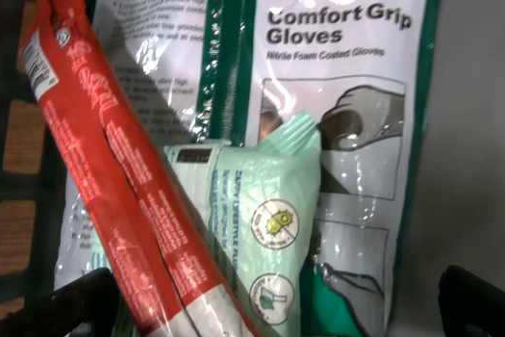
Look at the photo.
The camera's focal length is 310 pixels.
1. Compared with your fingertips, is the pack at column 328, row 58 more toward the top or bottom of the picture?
top
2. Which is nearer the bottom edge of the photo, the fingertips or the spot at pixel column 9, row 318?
the spot at pixel column 9, row 318
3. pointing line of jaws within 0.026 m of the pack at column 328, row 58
no
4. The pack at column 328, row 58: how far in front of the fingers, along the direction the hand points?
roughly 1.6 in
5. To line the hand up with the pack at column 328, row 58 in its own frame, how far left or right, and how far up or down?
0.7 in right / 2.4 in up
